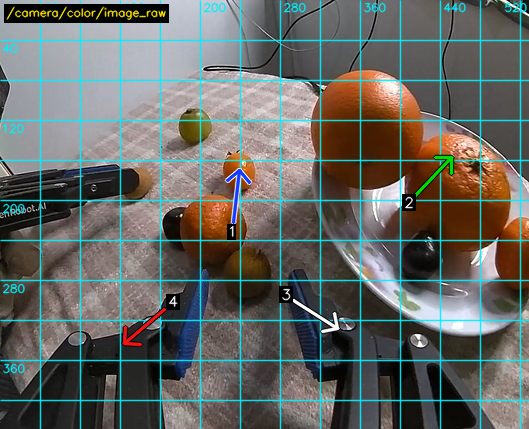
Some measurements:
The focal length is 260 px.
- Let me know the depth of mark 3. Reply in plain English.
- In this image, the depth of mark 3 is roughly 75 mm.
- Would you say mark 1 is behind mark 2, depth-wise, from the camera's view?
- Yes.
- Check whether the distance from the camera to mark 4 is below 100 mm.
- Yes.
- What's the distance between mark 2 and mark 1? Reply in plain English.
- Straight-line distance, mark 2 to mark 1: 141 mm.
